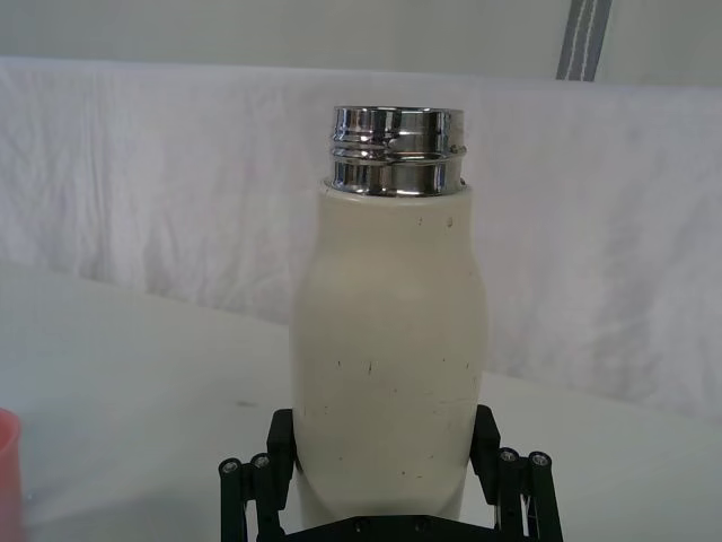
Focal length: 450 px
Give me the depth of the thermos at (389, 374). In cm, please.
13.0 centimetres

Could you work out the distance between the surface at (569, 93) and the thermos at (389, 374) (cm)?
43.5 centimetres

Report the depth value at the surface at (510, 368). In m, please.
0.543 metres

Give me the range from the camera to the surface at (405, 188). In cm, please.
12.0 centimetres

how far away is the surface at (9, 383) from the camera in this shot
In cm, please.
40.1 centimetres

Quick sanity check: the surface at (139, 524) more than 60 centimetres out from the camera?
no

